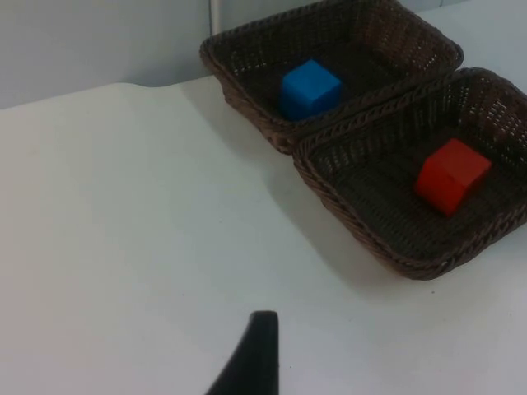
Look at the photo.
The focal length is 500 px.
**Is the red cube at pixel (450,174) under 7 centimetres across? Write 1 for yes and 0 for no.**
1

**Which side is the blue cube at pixel (310,90) on compared to the red cube at pixel (450,174) in the image, right or left?**
left

**Vertically in the frame, which direction is the blue cube at pixel (310,90) from the red cube at pixel (450,174): down or up?**
up

